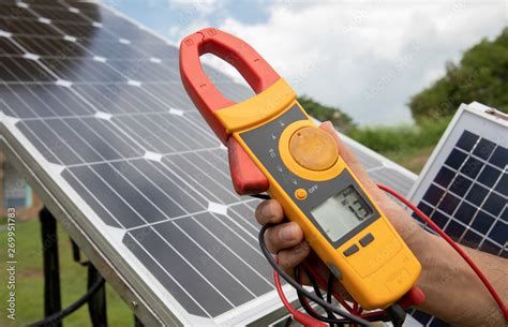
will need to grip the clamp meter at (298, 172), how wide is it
around 77mm
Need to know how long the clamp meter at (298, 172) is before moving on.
around 240mm
